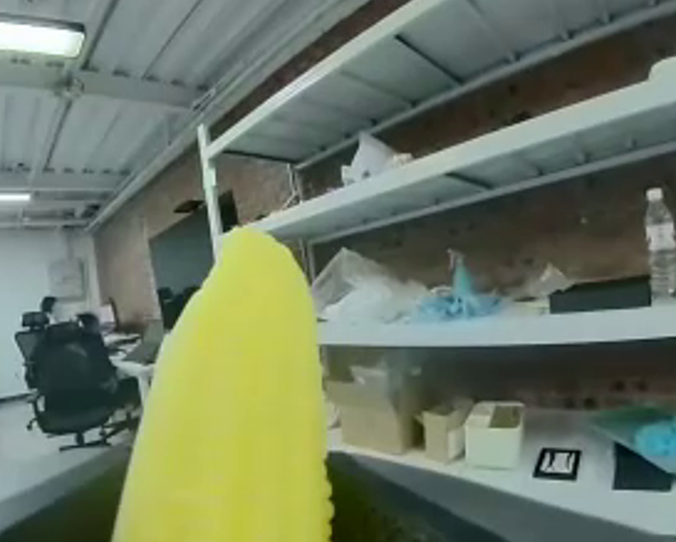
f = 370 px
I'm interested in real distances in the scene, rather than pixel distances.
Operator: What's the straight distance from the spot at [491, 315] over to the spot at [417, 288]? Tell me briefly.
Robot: Straight line: 38 centimeters.
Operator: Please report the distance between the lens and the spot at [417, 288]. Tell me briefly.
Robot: Its depth is about 131 centimeters.
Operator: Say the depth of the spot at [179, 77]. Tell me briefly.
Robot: The camera is 236 centimeters from the spot at [179, 77].
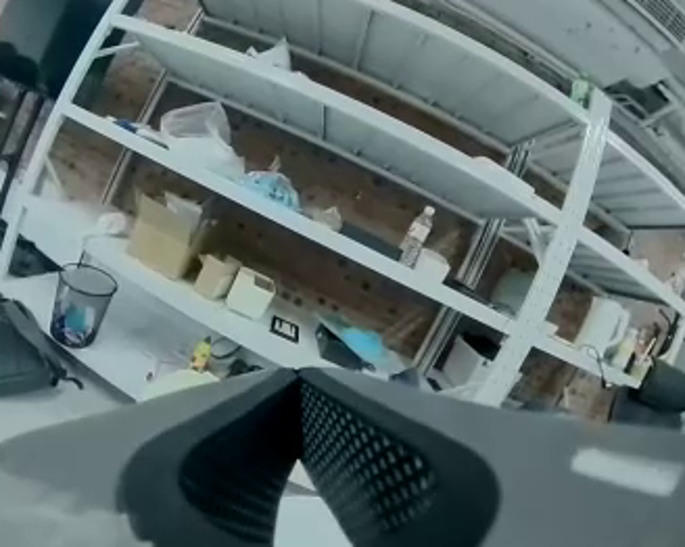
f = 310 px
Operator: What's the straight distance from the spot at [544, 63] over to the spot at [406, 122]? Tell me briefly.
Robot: Straight line: 95 centimeters.
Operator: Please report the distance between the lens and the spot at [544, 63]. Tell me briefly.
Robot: Its depth is about 145 centimeters.
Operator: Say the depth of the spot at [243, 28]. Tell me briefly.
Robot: The camera is 130 centimeters from the spot at [243, 28].
